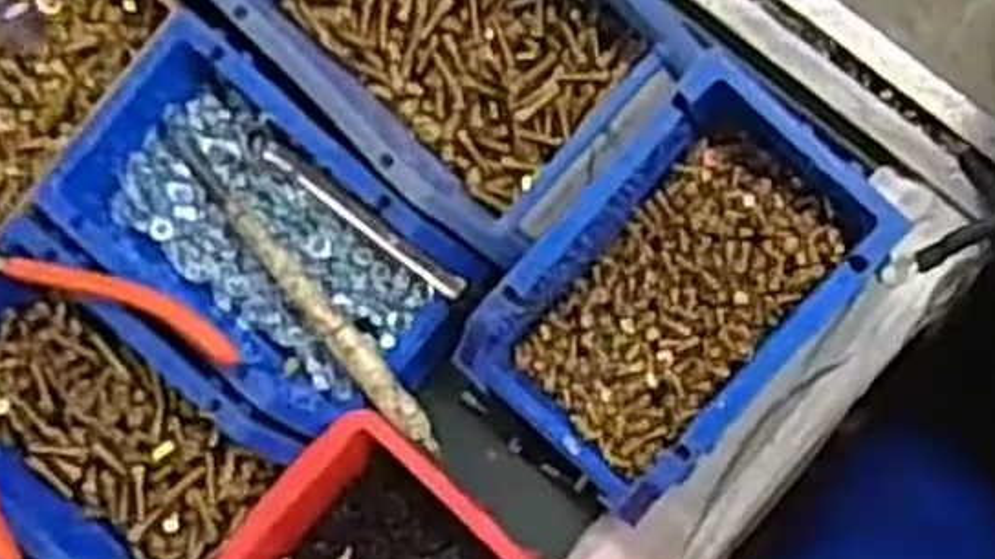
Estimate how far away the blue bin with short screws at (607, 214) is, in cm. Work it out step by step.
Edges: (820, 135), (541, 448)
Real size across the view ≈ 16.6 cm
Size in pixels = √((820 − 541)² + (448 − 135)²) = 419 px
Focal length ≈ 1370 px
Depth = focal length × real size ÷ size in pixels = 1370 × 16.6 ÷ 419 = 54.3 cm
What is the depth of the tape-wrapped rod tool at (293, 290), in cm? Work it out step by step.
Edges: (168, 130), (437, 454)
Real size across the view ≈ 17.4 cm
Size in pixels = √((437 − 168)² + (454 − 130)²) = 421 px
Depth = focal length × real size ÷ size in pixels = 1370 × 17.4 ÷ 421 = 56.6 cm
